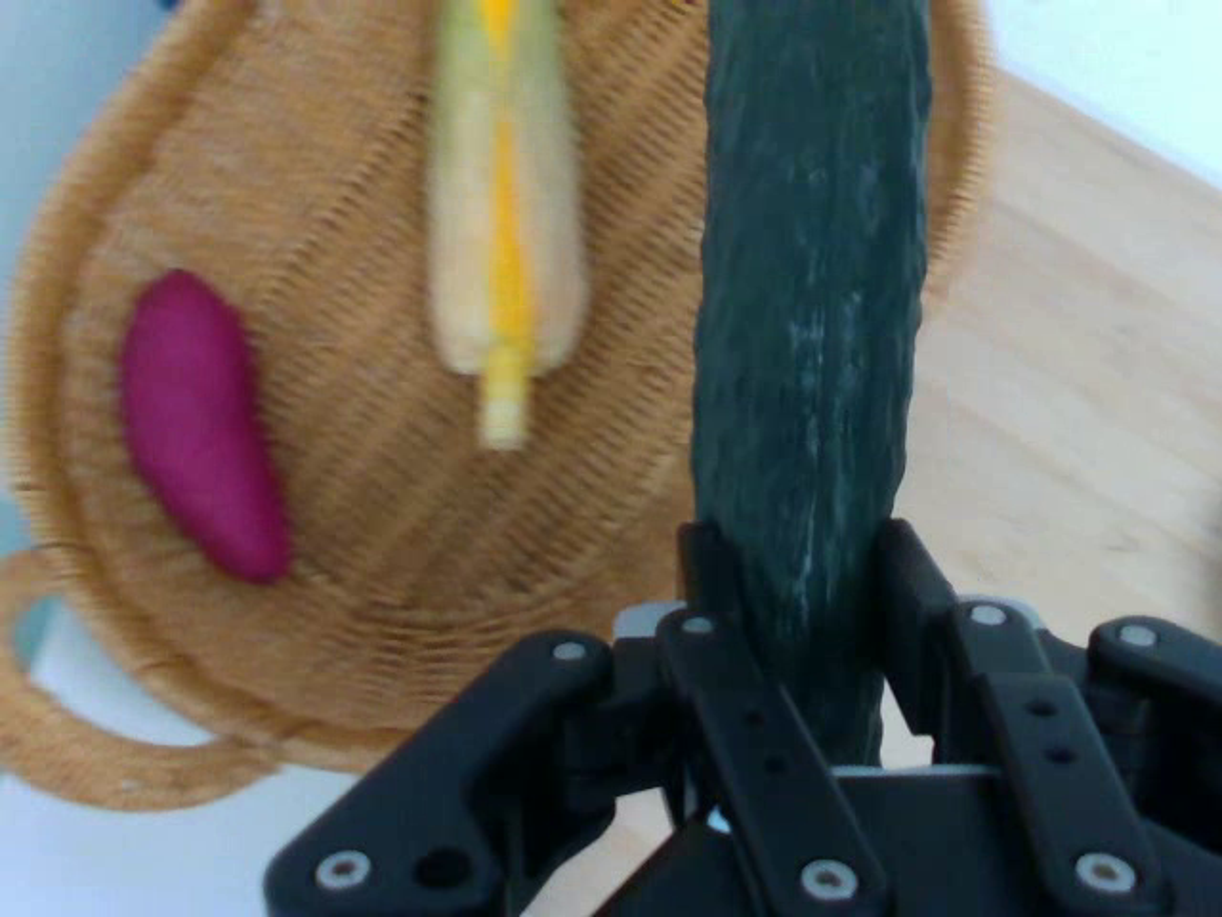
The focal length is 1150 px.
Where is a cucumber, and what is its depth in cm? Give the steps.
Location: (816, 104)
Edge pixels: (698, 373), (911, 383)
Span in pixels = sqrt((911 - 698)**2 + (383 - 373)**2) = 213 px
True span ~ 3.4 cm
Distance = focal length * true span / span in pixels = 1150 * 3.4 / 213 = 18.4 cm
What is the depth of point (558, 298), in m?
0.392
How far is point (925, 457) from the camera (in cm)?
41.4
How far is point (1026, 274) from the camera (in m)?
0.420
